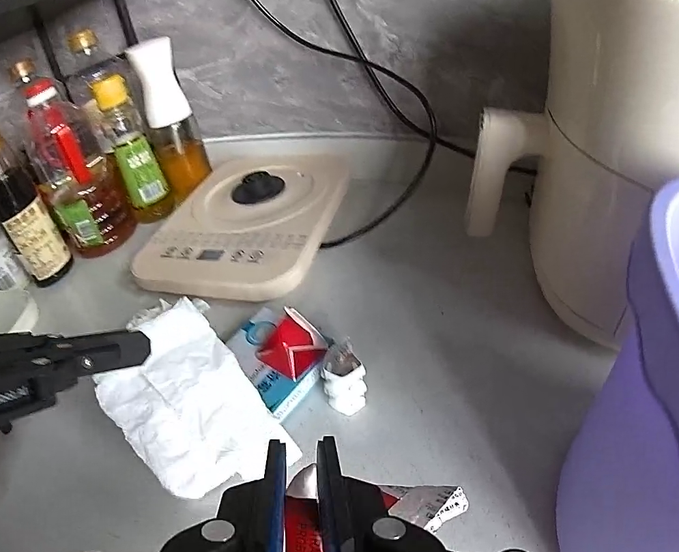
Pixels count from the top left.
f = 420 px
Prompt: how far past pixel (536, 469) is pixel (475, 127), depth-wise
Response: 20.5 centimetres

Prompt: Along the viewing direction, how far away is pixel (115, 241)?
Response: 43.2 centimetres

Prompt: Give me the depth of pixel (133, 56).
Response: 36.2 centimetres

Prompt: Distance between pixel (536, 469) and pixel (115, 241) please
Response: 46.0 centimetres

